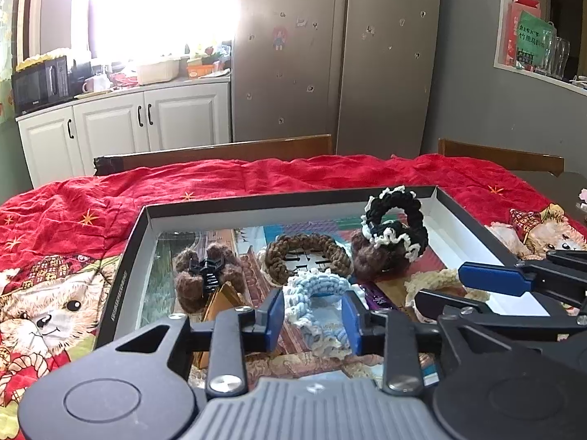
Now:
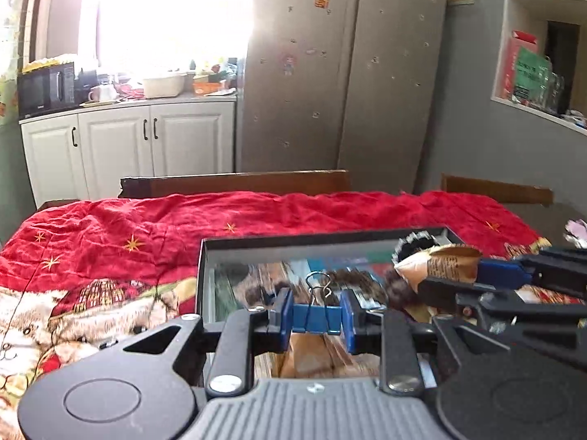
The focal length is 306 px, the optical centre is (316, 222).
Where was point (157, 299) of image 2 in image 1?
[97, 272]
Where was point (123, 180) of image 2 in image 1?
[96, 159]
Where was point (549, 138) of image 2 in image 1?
[556, 104]
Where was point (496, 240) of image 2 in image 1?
[500, 205]
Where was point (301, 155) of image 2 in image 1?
[298, 132]
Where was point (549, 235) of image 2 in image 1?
[561, 203]
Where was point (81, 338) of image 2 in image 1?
[23, 315]
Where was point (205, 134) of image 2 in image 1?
[200, 117]
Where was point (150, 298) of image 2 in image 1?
[91, 271]
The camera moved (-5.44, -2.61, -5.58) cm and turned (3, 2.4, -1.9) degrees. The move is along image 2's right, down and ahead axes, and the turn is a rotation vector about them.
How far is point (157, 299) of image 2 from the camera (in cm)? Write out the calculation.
Same point in image 1: (97, 272)
Lens distortion: too large to triangulate
Depth by eye: about 27.6 cm
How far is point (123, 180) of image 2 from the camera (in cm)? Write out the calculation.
Same point in image 1: (96, 159)
Lens distortion: too large to triangulate
Depth by eye: about 49.0 cm
